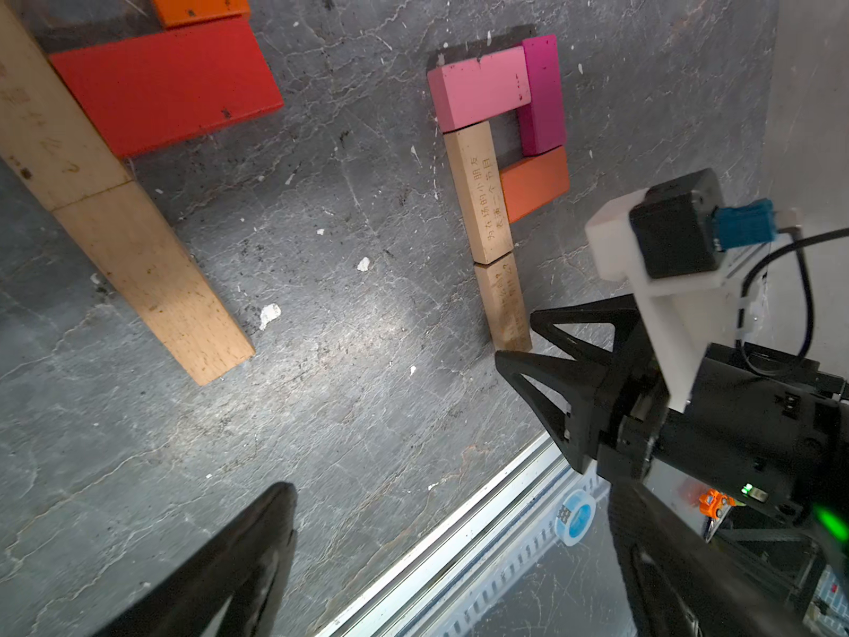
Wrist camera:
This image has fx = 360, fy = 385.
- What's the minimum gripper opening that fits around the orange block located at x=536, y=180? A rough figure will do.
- About 31 millimetres.
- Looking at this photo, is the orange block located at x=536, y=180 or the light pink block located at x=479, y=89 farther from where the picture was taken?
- The orange block.
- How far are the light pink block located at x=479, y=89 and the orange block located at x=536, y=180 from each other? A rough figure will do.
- About 65 millimetres.
